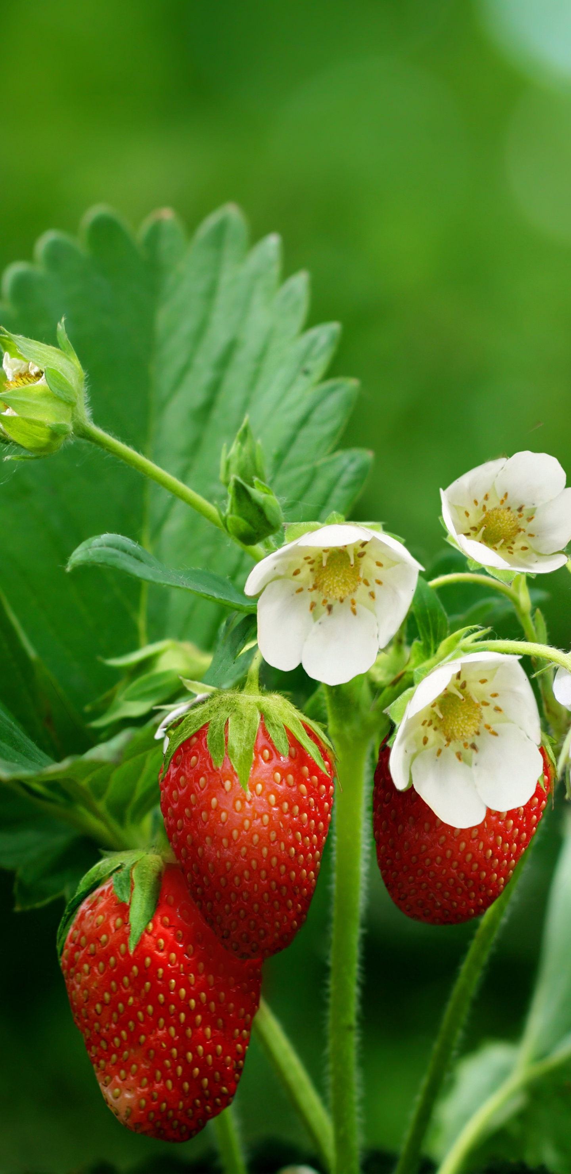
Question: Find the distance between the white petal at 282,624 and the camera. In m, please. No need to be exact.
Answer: 0.19 m.

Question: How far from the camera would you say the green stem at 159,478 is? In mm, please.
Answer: 204 mm.

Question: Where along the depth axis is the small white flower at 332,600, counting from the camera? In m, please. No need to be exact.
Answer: 0.20 m.

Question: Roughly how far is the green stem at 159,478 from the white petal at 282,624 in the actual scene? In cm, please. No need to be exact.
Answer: 3 cm.

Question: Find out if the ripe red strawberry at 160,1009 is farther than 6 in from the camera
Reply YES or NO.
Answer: YES.

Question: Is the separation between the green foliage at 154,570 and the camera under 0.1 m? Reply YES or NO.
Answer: NO.

